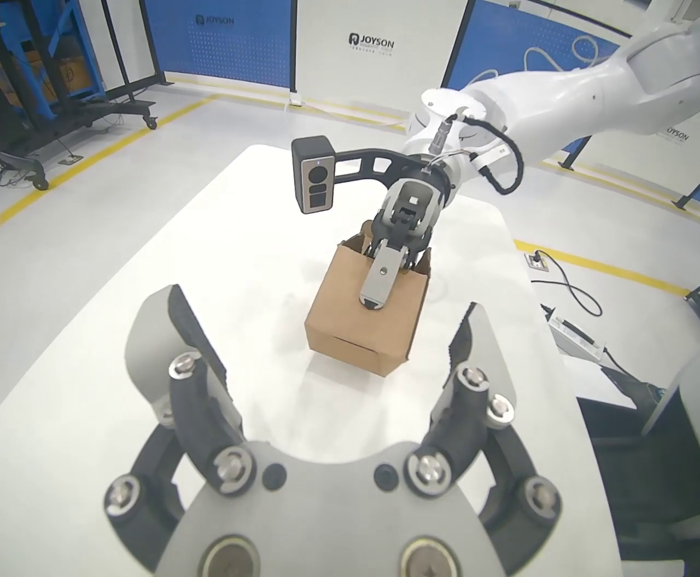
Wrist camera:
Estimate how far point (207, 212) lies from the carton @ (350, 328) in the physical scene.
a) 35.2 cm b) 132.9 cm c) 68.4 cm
a) 35.2 cm
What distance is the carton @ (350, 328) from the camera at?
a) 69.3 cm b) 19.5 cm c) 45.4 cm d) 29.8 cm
b) 19.5 cm
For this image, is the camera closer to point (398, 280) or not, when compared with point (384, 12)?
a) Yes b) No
a) Yes
